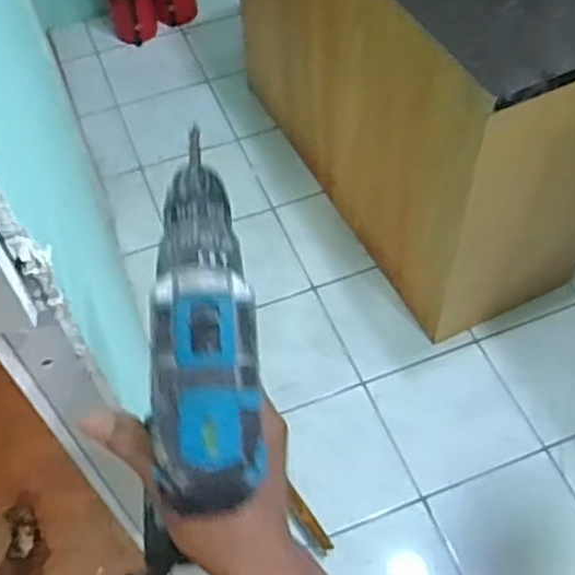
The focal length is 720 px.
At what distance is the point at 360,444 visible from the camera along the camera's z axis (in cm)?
165.4

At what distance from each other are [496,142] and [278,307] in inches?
29.65

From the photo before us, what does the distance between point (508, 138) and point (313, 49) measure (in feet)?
2.220

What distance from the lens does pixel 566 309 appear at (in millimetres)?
1838

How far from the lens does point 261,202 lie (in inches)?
81.00

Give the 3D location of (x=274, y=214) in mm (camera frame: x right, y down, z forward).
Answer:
(-35, -203, 2031)

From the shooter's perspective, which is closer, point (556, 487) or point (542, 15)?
point (542, 15)

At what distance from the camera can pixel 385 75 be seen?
1485 mm

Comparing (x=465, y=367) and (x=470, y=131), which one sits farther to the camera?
(x=465, y=367)

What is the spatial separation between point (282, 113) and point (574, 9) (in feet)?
3.271

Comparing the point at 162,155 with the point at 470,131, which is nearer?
the point at 470,131

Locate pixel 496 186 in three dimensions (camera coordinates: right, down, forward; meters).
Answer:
(0.388, -0.187, 1.348)

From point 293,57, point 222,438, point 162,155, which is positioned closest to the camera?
point 222,438

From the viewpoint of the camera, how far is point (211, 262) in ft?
1.227

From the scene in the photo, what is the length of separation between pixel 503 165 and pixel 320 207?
806 mm

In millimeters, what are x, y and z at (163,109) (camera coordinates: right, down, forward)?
(-414, -591, 2427)

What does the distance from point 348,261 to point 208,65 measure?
3.130 ft

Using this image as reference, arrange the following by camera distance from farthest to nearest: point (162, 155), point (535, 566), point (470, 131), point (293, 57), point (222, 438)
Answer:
point (162, 155), point (293, 57), point (535, 566), point (470, 131), point (222, 438)

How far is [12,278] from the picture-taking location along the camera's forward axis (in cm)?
38.5

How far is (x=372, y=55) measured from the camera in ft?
4.909

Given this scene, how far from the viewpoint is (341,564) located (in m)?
1.474

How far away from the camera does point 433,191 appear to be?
1471 millimetres

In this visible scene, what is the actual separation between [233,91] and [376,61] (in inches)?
37.33
